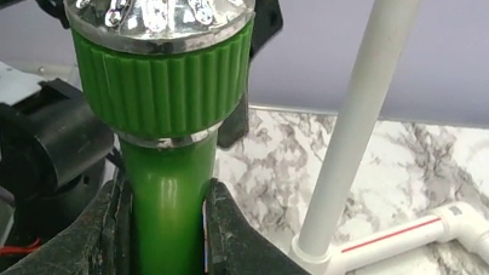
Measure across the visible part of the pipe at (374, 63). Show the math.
Actual size ≈ 2.3 cm
Edges: (356, 57), (394, 70)
Size in the image = √((394 − 356)² + (70 − 57)²) = 40 px
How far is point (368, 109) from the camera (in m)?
0.34
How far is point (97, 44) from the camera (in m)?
0.10
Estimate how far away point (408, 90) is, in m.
0.72
